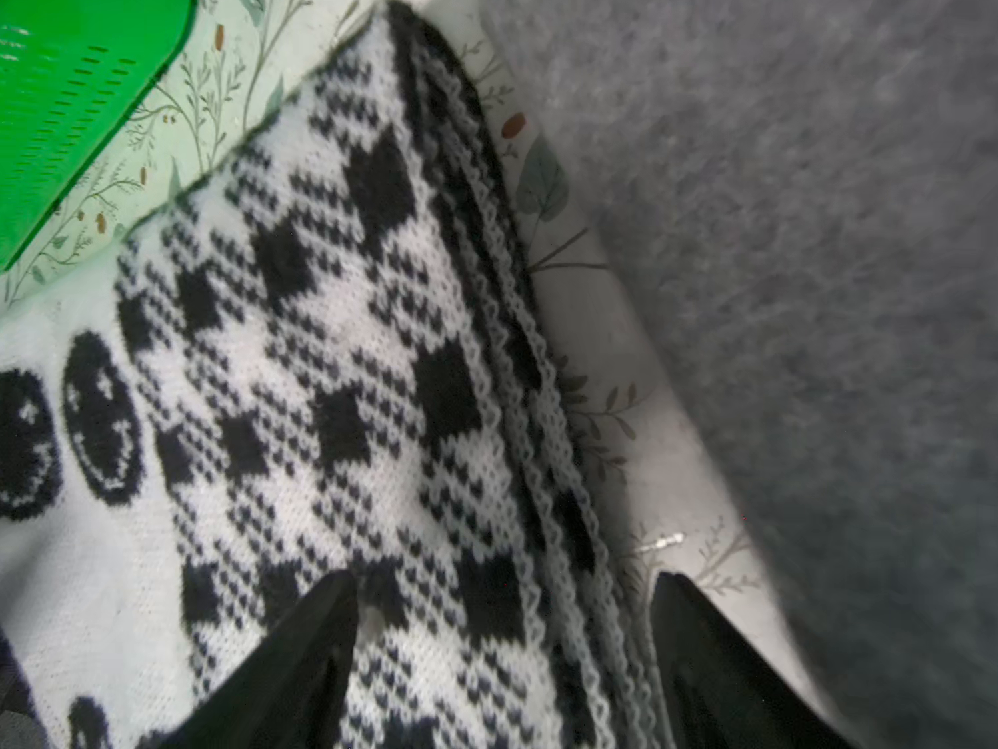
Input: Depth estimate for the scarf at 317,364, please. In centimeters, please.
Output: 11.8
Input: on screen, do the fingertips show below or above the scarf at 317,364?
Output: below
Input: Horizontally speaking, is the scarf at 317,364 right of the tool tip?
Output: no
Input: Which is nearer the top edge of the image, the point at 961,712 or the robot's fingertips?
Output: the robot's fingertips
